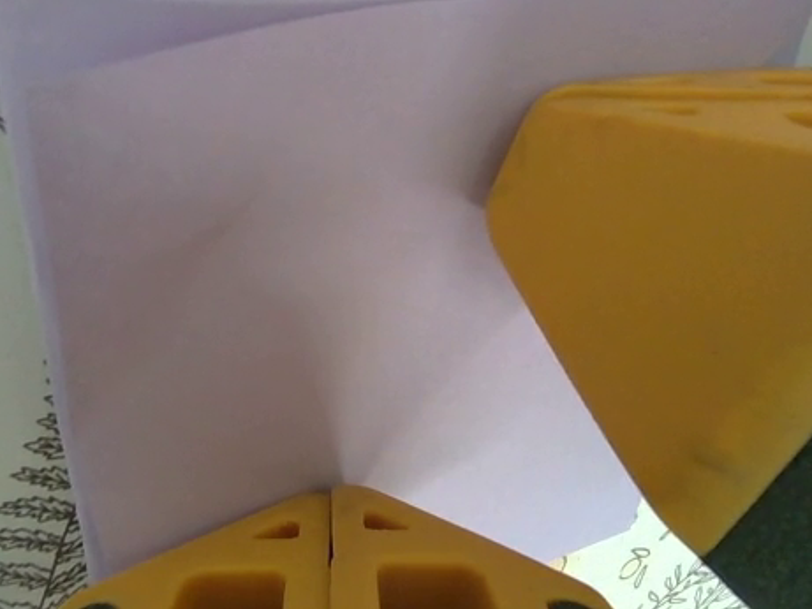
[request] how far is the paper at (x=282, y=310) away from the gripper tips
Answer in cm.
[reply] Approximately 3.6 cm
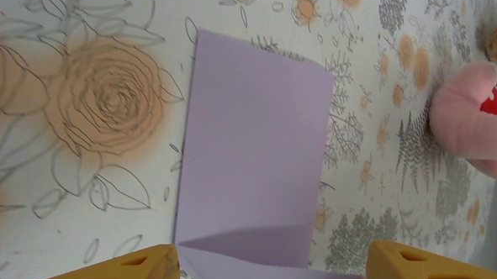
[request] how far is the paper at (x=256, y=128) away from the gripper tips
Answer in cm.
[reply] Approximately 8.8 cm
